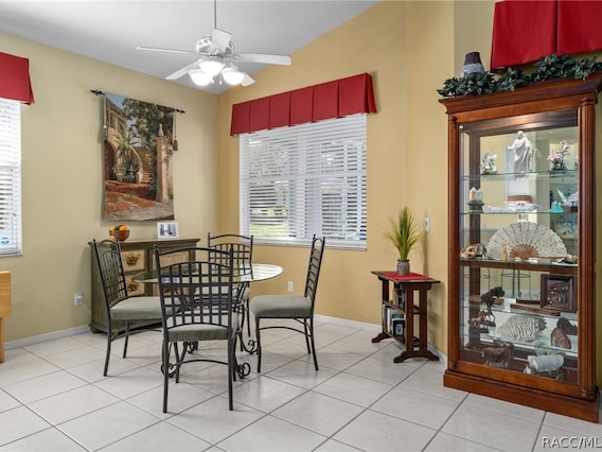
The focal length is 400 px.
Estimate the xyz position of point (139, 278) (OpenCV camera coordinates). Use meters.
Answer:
(-1.50, 0.49, 3.64)

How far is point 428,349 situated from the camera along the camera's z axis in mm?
3551

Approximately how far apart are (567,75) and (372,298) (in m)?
2.58

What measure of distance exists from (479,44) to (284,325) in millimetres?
3195

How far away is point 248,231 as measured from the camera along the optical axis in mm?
5332

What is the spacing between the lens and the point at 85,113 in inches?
161

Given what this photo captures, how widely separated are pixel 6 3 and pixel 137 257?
2.42 m

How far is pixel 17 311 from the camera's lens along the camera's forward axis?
11.8 ft

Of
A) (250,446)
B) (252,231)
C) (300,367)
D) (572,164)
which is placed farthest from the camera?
(252,231)

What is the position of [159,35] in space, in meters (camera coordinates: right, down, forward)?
(-1.41, -1.89, 3.91)

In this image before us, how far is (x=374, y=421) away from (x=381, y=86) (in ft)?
10.3

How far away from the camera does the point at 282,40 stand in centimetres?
447

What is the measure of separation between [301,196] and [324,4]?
2.04 meters

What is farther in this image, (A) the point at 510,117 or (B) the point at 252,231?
(B) the point at 252,231

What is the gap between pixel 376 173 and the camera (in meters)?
4.19

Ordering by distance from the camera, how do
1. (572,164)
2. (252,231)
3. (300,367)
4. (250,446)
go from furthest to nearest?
(252,231) → (300,367) → (572,164) → (250,446)

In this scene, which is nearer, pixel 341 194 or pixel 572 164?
pixel 572 164

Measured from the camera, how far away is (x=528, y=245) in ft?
8.97

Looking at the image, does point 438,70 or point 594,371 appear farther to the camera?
point 438,70

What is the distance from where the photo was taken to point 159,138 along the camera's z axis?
472 cm

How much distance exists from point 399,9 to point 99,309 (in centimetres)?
422

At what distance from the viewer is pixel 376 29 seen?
410cm

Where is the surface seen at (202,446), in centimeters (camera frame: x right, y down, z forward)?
(-52, 115, 207)
